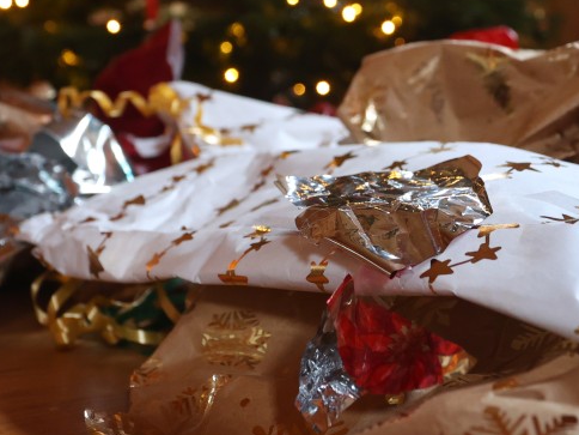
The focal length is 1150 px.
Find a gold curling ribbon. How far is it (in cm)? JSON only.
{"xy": [153, 109], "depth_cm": 80.6}
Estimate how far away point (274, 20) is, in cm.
136.1
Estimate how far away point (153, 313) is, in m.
0.676
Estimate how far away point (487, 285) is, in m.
0.414
